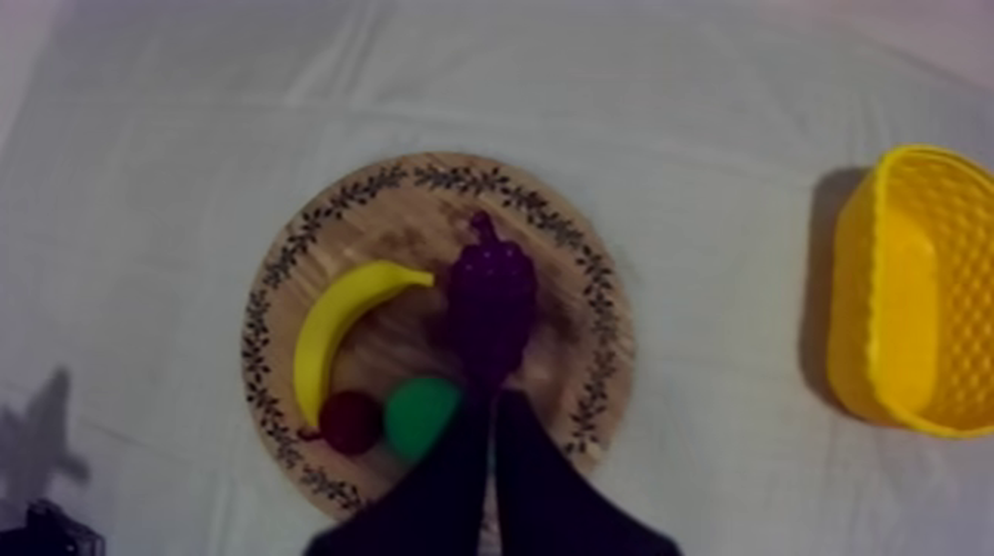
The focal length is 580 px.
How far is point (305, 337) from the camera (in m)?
0.40
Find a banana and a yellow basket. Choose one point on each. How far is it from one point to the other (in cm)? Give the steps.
Banana: pixel (377, 278), depth ≈ 41.6 cm
Yellow basket: pixel (913, 290), depth ≈ 43.2 cm
Difference in the image plane ≈ 46.3 cm
Depth difference = 43.2 - 41.6 = 1.6 cm
Distance = sqrt(difference in the image plane^2 + depth difference^2) = sqrt(46.3^2 + 1.6^2) = 46.3 cm
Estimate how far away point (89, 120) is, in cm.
48.6
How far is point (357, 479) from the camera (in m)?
0.40
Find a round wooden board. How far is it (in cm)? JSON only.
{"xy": [391, 213], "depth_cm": 44.8}
